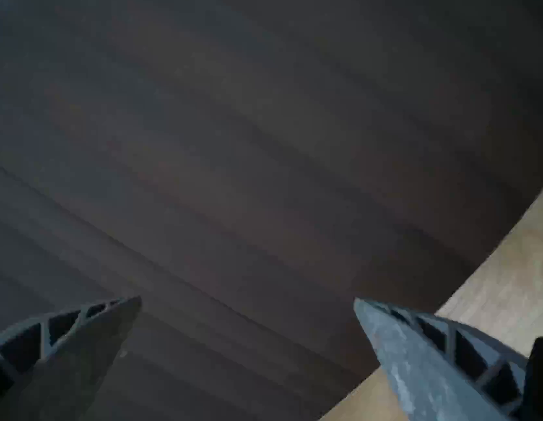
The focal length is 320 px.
### The spot at (x=410, y=393) — depth? Report lengths in cm. Format: JSON
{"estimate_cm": 8.0}

### How far back from the lens is the spot at (x=423, y=263)? Report lengths in cm. Format: JSON
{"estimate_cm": 82.9}

### From the camera's viewpoint, is the spot at (x=301, y=397) closer in than the spot at (x=390, y=341)? Format: JSON
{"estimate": false}

### Distance of the spot at (x=442, y=6) from the lens? Report lengths in cm. Format: JSON
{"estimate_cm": 62.1}

### So how far away from us is the spot at (x=50, y=242) in this picture? Report lengths in cm. Format: JSON
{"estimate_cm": 84.3}

### I want to know how far the spot at (x=133, y=241) is from the camera. Report lengths in cm. Format: JSON
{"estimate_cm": 83.3}

